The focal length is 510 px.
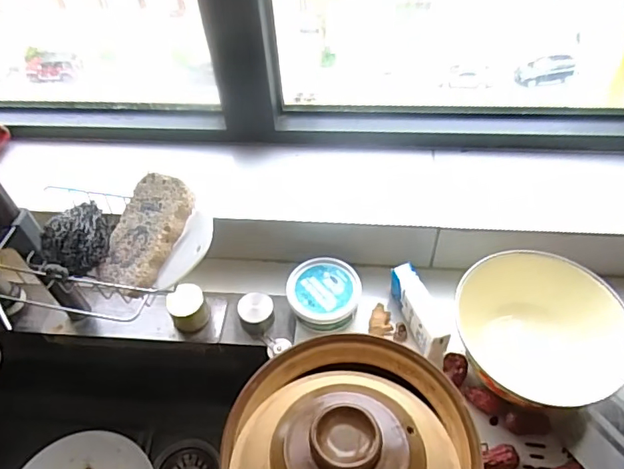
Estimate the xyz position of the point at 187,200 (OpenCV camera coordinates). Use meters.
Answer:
(-0.117, -0.032, 0.484)

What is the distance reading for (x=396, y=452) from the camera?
0.352 meters

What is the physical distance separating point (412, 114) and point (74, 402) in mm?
690

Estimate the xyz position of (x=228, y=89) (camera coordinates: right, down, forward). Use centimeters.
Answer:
(-10.5, -18.3, 64.9)

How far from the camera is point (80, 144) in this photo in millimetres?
751

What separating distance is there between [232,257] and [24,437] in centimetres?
42.8

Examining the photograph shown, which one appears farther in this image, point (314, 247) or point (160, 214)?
point (314, 247)

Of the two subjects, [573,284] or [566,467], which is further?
[573,284]

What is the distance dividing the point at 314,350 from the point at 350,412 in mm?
88

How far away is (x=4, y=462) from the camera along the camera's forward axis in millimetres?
759

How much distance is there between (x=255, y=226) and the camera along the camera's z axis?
0.727 m

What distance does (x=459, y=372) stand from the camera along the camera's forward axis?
1.859 ft

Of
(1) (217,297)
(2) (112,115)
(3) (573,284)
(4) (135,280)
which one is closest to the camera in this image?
(4) (135,280)

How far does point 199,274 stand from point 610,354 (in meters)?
0.505

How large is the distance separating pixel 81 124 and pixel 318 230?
368 mm

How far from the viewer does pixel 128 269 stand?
1.564 feet

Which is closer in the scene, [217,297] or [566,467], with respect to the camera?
[566,467]

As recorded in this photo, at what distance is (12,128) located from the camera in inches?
28.78

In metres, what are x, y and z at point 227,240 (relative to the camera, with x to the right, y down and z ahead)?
(-0.120, 0.009, 0.726)

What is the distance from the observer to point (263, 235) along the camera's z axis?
0.727 m

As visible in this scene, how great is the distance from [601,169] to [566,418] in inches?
12.72

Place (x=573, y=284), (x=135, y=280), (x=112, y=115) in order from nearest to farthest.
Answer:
(x=135, y=280), (x=573, y=284), (x=112, y=115)

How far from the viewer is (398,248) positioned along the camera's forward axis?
68.2 centimetres
